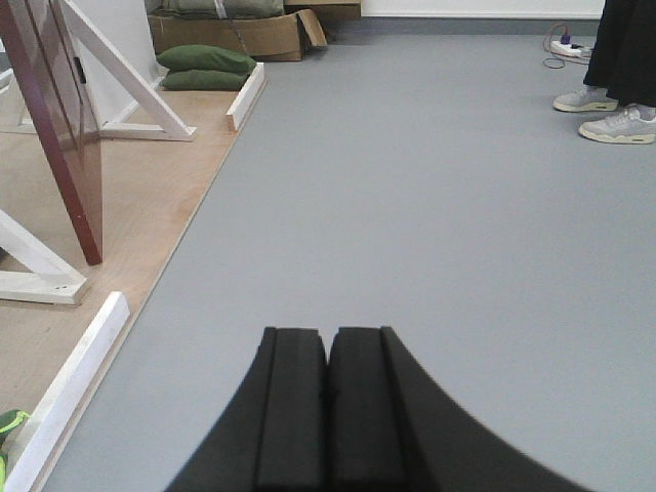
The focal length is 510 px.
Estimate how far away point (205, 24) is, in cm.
283.7
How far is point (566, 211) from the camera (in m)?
1.692
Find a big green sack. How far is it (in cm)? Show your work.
Position in the image: (188, 56)
Endpoints: (157, 56), (253, 60)
Span in the image = √((253 − 157)² + (60 − 56)²) = 96 px
Actual span ≈ 47.2 cm
Distance from the camera = focal length × actual span / span in the image = 510 × 47.2 / 96 = 250.8 cm
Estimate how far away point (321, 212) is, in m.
1.708
